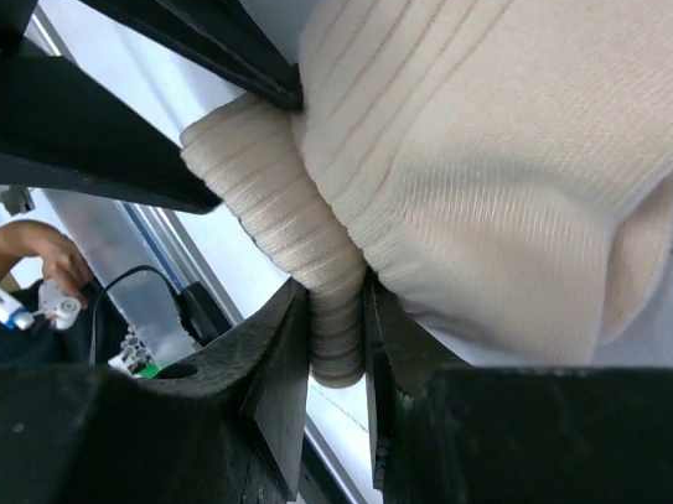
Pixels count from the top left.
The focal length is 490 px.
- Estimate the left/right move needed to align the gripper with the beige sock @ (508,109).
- About 32 mm right, I think.
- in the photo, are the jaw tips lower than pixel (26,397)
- No.
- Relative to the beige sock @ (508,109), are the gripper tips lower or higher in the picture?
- The gripper tips are lower in the picture.
